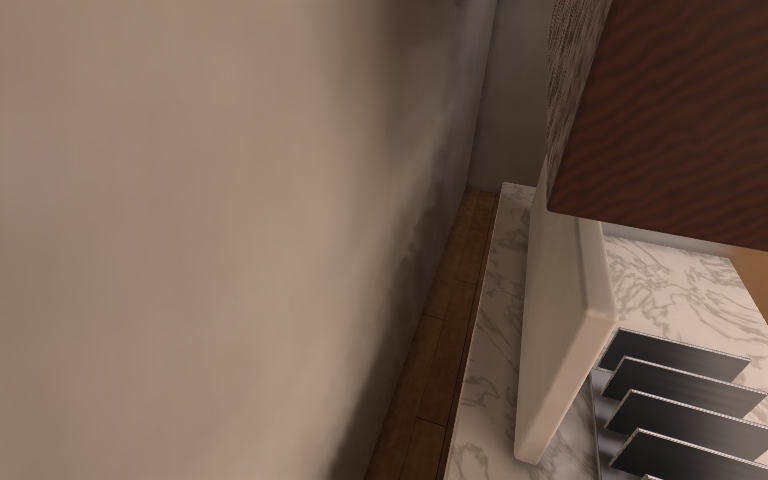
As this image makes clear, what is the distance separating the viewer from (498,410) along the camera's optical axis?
92.4cm

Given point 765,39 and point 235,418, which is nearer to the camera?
point 765,39

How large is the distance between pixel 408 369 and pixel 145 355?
1.809 meters

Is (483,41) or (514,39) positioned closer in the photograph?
(483,41)

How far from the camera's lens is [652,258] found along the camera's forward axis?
1.397m

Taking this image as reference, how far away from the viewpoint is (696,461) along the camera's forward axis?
0.679 metres

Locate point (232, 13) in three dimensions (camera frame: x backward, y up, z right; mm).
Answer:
(-362, 209, -140)

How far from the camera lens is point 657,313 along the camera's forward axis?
3.886ft

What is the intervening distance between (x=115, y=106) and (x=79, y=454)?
26.7 centimetres

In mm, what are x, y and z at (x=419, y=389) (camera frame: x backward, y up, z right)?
(-1944, -738, 175)

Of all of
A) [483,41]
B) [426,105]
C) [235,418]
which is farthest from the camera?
[483,41]

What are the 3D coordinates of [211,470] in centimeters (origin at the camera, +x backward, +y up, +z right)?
(-49.3, -28.9, -21.6)

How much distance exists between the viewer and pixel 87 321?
11.38 inches

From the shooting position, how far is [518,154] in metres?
3.259

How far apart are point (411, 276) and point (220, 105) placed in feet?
4.509

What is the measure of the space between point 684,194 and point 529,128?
2915 mm

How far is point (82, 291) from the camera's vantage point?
28.0cm

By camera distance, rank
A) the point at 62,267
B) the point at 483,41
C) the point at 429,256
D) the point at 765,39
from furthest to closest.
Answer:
the point at 483,41 > the point at 429,256 > the point at 765,39 > the point at 62,267

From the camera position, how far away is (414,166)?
1.271 metres

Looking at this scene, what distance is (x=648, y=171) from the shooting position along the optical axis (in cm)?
44.0

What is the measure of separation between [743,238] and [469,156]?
2.934 m

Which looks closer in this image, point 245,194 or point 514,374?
point 245,194

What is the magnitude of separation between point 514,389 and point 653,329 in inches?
19.54
